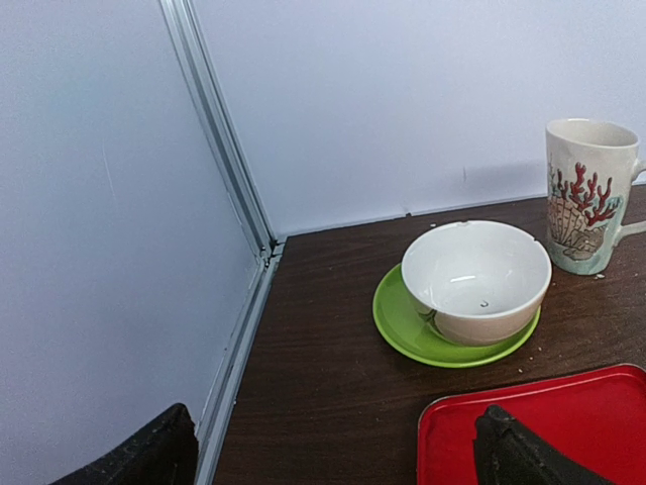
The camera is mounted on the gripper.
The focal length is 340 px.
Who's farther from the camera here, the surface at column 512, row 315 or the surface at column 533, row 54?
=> The surface at column 533, row 54
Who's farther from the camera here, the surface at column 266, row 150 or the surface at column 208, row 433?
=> The surface at column 266, row 150
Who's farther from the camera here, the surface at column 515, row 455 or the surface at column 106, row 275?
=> The surface at column 106, row 275
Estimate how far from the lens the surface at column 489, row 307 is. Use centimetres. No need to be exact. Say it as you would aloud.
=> Twenty-seven centimetres
